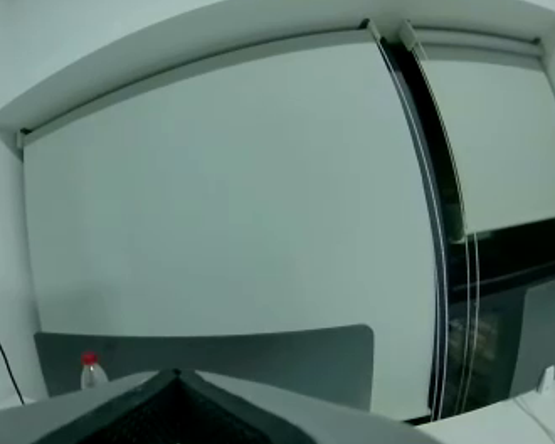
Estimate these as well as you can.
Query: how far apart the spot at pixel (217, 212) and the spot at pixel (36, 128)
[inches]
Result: 32.7 inches
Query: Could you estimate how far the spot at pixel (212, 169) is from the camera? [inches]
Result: 25.5 inches
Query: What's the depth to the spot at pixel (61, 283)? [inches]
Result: 23.4 inches
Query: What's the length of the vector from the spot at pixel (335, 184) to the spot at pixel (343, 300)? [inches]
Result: 11.0 inches
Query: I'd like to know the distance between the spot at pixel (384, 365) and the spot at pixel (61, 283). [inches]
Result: 39.1 inches
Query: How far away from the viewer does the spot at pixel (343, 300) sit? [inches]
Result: 25.0 inches
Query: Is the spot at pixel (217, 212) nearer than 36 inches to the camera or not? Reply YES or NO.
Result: YES
